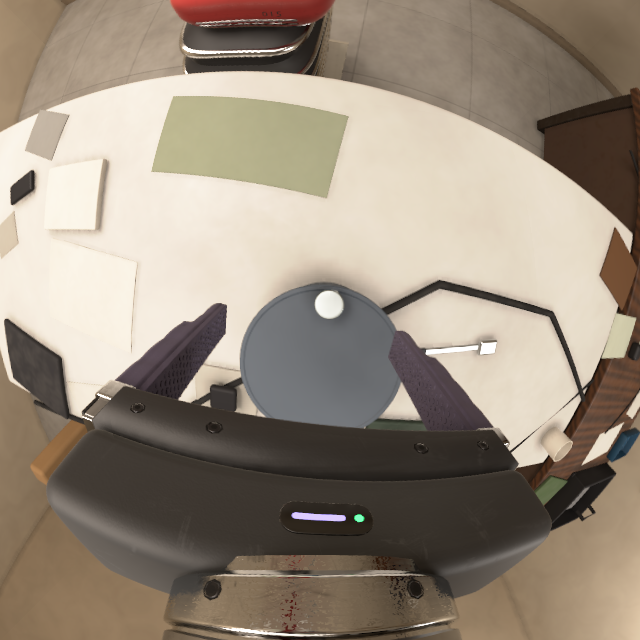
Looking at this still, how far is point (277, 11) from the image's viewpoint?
0.891 feet

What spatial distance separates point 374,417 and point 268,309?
193 mm

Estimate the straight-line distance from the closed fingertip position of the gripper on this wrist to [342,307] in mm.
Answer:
100

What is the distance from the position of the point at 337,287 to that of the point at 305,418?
174 millimetres

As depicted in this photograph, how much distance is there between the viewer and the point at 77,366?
53.4 cm

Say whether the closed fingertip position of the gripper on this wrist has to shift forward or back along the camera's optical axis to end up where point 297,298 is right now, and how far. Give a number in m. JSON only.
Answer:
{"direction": "forward", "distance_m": 0.107}

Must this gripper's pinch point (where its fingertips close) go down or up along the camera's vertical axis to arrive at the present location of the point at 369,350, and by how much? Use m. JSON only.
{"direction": "down", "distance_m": 0.027}

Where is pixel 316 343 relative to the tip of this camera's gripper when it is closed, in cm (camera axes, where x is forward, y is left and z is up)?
(11.7, -0.3, -1.9)

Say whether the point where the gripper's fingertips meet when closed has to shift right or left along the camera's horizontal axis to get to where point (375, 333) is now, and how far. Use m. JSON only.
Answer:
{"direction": "right", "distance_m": 0.072}

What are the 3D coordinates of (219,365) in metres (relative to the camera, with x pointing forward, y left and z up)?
(0.536, 0.205, -0.093)

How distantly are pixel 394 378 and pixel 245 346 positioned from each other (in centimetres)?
18.8

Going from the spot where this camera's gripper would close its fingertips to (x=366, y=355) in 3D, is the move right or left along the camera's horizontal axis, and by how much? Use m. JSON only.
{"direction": "right", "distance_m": 0.063}

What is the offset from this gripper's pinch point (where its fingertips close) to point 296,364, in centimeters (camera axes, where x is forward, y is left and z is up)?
(12.4, 2.1, -4.5)

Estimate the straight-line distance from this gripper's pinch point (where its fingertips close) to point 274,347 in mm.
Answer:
131

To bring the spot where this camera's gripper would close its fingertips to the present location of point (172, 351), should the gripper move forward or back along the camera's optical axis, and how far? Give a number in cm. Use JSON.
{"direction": "back", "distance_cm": 9.0}

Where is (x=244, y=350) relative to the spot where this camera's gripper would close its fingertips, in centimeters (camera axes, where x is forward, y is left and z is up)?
(12.1, 8.5, -2.8)

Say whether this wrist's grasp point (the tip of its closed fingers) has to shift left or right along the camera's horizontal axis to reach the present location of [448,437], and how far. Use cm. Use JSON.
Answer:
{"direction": "right", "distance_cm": 4.8}

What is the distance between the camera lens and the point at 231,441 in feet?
0.208

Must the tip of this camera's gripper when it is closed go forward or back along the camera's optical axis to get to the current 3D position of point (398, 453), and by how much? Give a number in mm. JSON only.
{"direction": "back", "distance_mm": 139}

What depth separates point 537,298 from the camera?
0.509 metres
